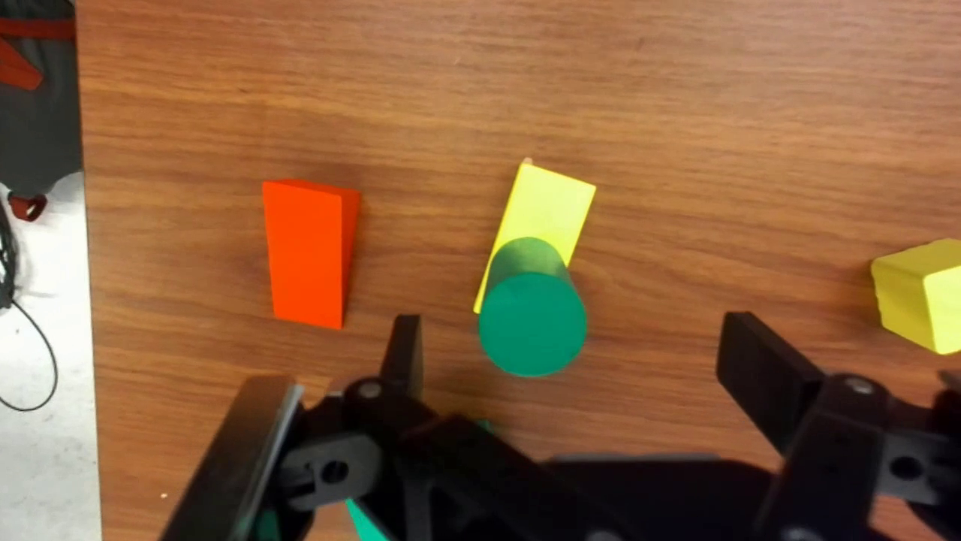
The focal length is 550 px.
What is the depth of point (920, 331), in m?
0.19
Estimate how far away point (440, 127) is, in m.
0.22
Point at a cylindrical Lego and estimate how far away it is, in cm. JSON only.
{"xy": [531, 324], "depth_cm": 15.6}
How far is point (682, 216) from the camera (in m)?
0.22
